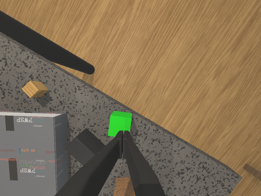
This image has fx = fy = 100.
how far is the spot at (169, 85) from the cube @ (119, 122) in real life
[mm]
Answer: 880 mm
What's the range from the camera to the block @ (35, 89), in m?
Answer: 0.144 m
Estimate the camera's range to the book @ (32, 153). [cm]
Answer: 14.3 cm
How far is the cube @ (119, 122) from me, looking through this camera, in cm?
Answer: 13.4 cm
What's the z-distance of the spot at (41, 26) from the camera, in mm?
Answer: 900 mm
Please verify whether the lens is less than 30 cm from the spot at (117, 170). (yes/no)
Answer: yes
